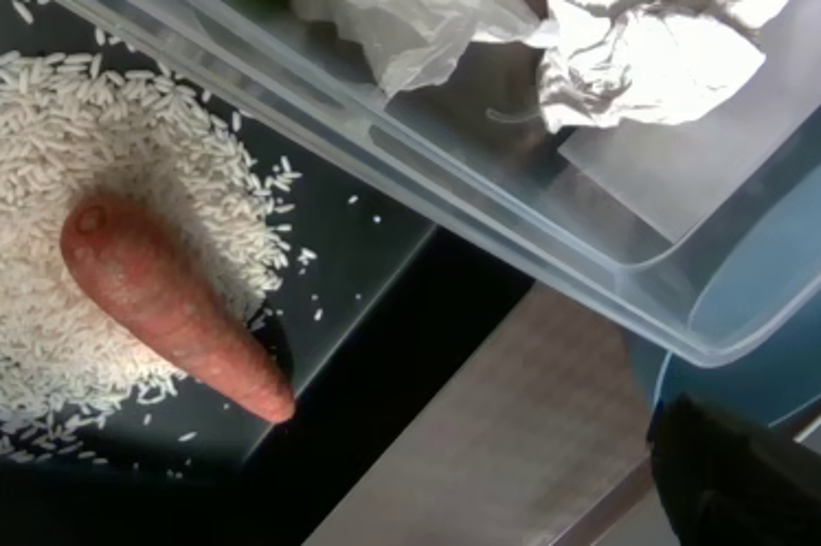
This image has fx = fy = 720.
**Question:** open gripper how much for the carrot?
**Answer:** 2.3 centimetres.

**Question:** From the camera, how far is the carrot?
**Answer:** 18.1 centimetres.

